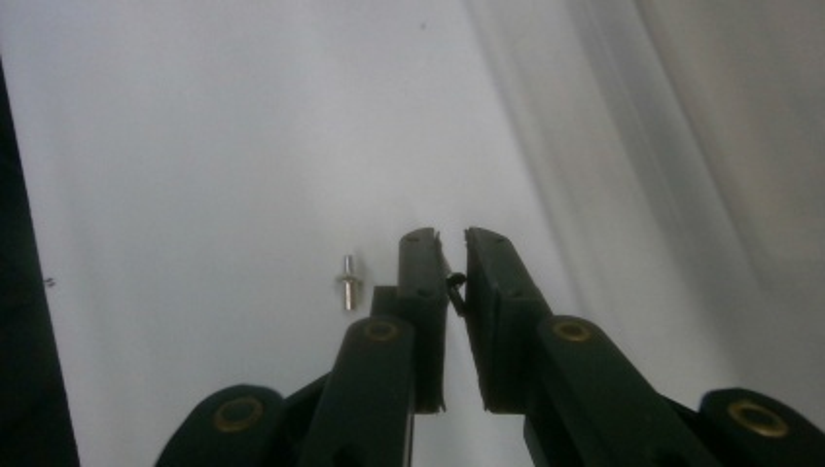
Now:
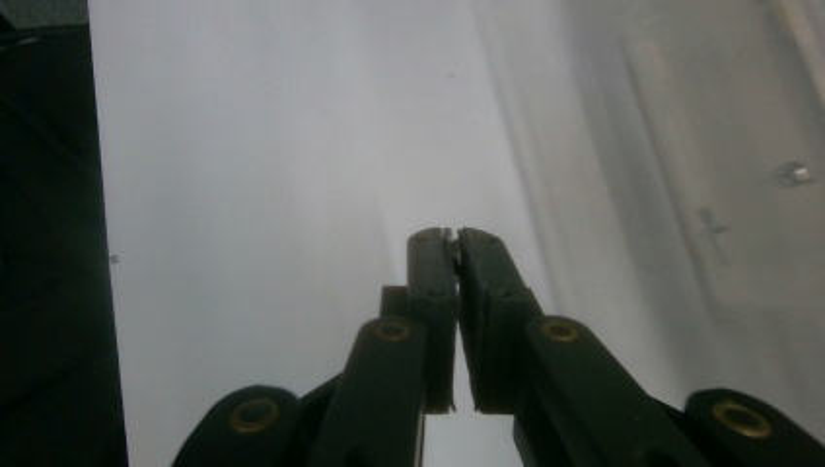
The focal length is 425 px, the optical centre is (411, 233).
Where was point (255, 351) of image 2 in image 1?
[227, 372]
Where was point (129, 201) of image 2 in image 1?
[62, 214]
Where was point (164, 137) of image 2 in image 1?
[94, 135]
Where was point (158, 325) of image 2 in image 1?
[111, 355]
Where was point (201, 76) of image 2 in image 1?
[130, 60]
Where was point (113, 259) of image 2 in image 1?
[49, 282]
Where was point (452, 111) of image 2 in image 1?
[428, 68]
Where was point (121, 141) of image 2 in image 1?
[44, 145]
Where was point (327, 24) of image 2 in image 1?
out of view
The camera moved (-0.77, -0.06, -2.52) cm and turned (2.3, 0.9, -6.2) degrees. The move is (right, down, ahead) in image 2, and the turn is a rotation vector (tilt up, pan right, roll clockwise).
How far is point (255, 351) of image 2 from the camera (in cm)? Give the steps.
Match in image 1: (227, 372)
Lens distortion: small
Without the rotation = (227, 372) rotated by (-2.3, -0.9, 6.2) degrees = (201, 371)
Parallax in x = 201 - 255 = -54 px
Pixels from centre = 201 - 411 = -210 px
Depth = (focal length * move right - pixels from centre * move ahead) / parallax = (425 * (-0.77) - (-210) * (-2.52)) / (-54) = (-327.25 - 529.2) / (-54) = -856.45 / (-54) = 15.9 cm
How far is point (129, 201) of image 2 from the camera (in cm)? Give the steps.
Match in image 1: (62, 214)
Lens distortion: small
Without the rotation = (62, 214) rotated by (-2.3, -0.9, 6.2) degrees = (55, 193)
Parallax in x = 55 - 129 = -74 px
Pixels from centre = 55 - 411 = -356 px
Depth = (focal length * move right - pixels from centre * move ahead) / parallax = (425 * (-0.77) - (-356) * (-2.52)) / (-74) = (-327.25 - 897.12) / (-74) = -1224.37 / (-74) = 16.5 cm
